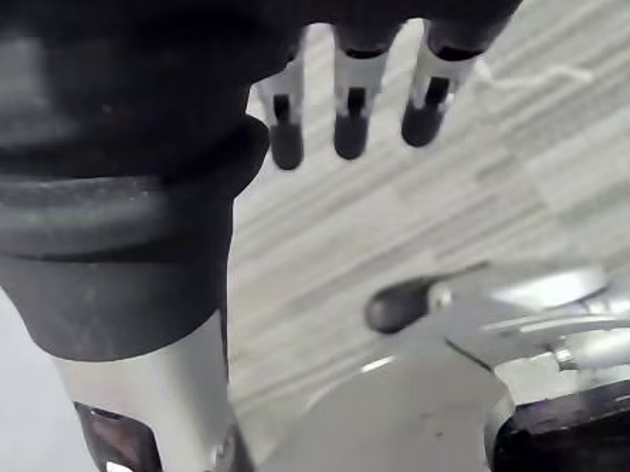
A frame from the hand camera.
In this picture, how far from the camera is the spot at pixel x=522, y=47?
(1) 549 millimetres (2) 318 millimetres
1
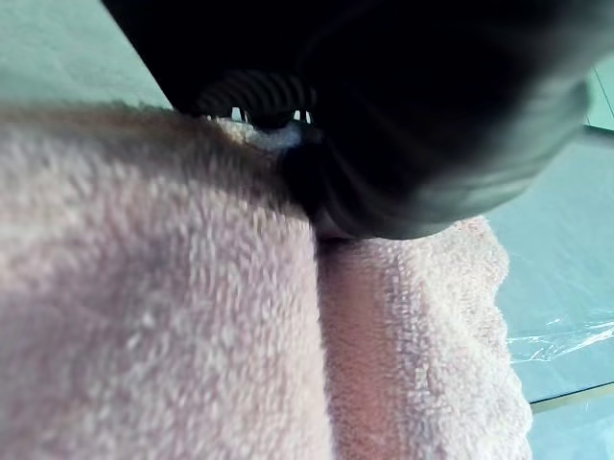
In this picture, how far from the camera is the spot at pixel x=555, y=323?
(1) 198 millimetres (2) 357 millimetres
1
